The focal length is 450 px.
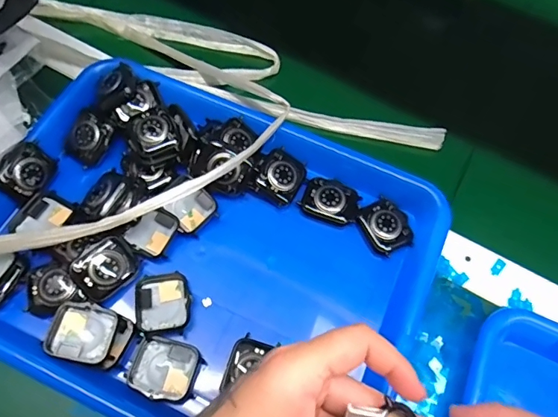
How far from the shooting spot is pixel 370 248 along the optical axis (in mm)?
360

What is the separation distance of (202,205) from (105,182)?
0.075 metres

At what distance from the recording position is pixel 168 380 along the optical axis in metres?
0.309

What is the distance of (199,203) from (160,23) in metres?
0.215

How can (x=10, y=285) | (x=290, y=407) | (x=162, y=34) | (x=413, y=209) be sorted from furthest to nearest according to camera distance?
(x=162, y=34) > (x=413, y=209) > (x=10, y=285) > (x=290, y=407)

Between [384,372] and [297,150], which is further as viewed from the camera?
[297,150]

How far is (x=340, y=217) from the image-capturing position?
367 mm

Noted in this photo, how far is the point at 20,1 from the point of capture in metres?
0.305

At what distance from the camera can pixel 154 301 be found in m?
0.332

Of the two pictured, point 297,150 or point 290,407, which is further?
point 297,150

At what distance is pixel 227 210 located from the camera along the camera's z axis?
359 mm

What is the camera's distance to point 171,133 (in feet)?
1.185

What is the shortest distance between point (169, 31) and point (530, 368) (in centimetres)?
43.8

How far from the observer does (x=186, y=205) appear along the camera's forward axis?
1.191ft

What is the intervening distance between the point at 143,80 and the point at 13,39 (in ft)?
0.317

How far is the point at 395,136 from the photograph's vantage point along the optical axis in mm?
416

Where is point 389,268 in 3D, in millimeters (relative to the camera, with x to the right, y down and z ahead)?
(86, 47, 354)

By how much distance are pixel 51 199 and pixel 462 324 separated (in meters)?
0.333

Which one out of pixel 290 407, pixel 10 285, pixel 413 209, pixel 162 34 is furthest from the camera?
pixel 162 34

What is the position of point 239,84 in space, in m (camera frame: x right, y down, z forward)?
(-0.036, -0.115, 0.421)

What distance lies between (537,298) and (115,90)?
37.8cm

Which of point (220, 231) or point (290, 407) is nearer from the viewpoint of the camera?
point (290, 407)

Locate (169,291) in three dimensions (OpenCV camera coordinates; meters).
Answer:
(-0.082, 0.062, 0.338)
